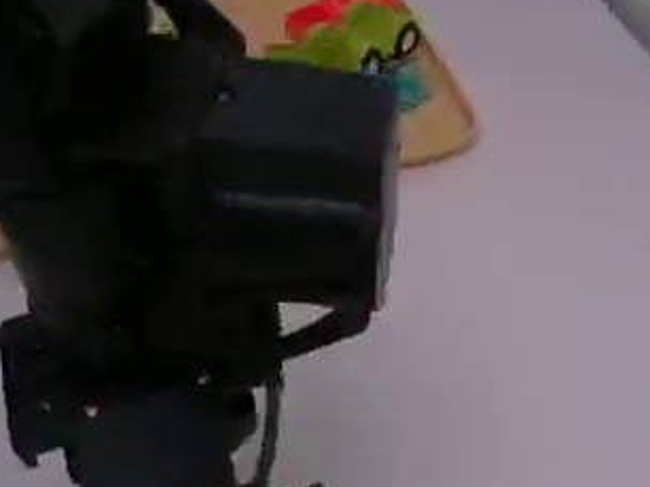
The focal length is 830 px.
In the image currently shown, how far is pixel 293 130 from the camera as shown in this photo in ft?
0.659

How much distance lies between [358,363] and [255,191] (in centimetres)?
28.5

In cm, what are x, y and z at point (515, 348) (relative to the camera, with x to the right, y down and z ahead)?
(11.0, 6.1, 47.2)

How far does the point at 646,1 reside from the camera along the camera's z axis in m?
0.697

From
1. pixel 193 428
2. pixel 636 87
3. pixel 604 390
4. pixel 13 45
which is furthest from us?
pixel 636 87

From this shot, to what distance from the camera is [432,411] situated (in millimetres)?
446

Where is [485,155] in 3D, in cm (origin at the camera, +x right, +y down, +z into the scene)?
(11.5, -6.2, 59.1)

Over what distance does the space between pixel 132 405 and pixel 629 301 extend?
32.9 cm

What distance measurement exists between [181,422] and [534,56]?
50.3cm

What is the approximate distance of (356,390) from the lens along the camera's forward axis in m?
0.459

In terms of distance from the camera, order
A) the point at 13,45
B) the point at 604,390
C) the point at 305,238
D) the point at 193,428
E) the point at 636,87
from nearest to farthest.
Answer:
the point at 13,45 < the point at 305,238 < the point at 193,428 < the point at 604,390 < the point at 636,87

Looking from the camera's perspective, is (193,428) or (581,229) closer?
(193,428)

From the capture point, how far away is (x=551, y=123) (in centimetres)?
61.2

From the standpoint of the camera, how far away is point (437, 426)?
0.439 meters

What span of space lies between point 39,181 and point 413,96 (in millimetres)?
461

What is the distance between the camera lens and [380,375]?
465 millimetres

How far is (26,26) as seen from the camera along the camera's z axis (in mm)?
179

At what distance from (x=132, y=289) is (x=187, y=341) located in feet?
0.074

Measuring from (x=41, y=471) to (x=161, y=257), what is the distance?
0.257 m

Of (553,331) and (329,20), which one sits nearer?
(553,331)

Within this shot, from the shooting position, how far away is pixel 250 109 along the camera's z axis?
0.205m

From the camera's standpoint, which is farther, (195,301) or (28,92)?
(195,301)

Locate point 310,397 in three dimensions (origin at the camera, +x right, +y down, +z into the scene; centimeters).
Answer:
(-0.8, 8.5, 45.9)
